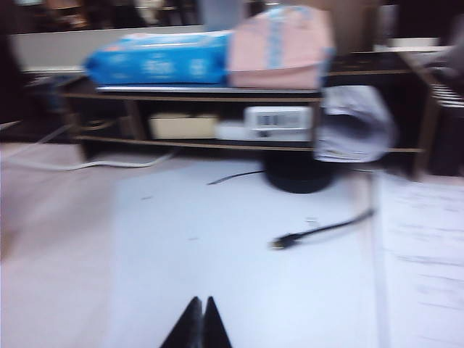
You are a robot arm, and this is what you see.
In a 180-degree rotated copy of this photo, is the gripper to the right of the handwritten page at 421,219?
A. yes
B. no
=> A
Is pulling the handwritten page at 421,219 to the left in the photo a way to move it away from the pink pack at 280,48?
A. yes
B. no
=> B
